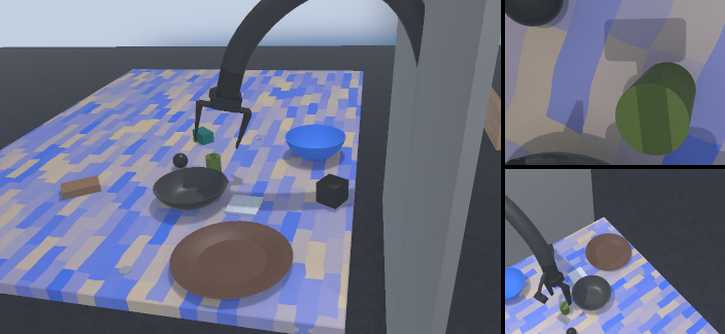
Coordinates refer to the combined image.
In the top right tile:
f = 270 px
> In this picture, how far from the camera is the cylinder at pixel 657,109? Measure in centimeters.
I'd estimate 14.3 cm.
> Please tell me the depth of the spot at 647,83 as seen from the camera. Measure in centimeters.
Somewhere near 14.1 cm.
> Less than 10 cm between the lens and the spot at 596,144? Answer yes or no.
No.
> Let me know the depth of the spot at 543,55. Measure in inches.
It's roughly 8.8 in from the lens.
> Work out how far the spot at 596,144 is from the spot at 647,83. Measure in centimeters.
Approximately 10.5 cm.
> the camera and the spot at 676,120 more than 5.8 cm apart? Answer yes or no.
Yes.
